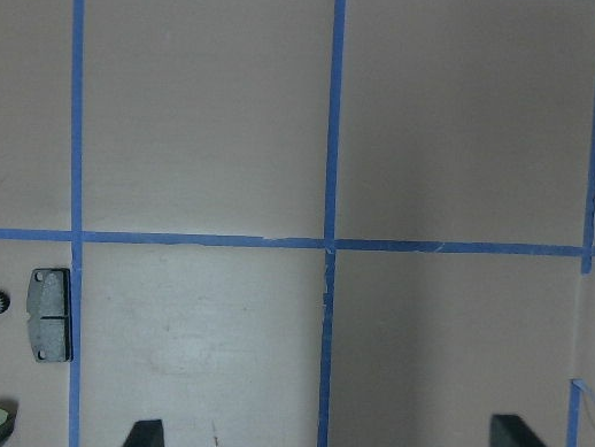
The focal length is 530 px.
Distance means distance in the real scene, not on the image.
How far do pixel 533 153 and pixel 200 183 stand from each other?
0.31m

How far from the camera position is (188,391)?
506mm

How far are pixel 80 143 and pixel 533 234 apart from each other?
433mm

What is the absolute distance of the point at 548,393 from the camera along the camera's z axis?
0.51 metres

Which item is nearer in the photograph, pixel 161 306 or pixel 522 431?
pixel 522 431

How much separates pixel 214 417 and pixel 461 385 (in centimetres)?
23.9

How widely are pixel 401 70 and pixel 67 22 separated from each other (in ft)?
1.02

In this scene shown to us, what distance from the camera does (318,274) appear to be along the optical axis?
505mm

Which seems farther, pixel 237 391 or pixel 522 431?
pixel 237 391

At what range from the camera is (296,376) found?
0.51 metres

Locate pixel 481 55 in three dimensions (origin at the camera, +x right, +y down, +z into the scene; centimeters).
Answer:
(16.9, -15.4, 49.9)

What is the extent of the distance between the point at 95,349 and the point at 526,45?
1.621 feet

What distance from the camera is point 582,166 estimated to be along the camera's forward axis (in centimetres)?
50.6

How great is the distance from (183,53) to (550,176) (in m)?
0.36

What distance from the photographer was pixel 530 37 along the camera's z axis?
0.50 metres

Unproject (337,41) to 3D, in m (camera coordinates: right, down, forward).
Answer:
(0.036, -0.167, 0.496)

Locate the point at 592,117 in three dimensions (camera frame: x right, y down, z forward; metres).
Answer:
(0.273, -0.098, 0.504)

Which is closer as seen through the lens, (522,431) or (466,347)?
(522,431)

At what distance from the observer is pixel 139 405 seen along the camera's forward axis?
506 mm

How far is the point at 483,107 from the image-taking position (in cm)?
50.1

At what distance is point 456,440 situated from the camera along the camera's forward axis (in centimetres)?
51.4
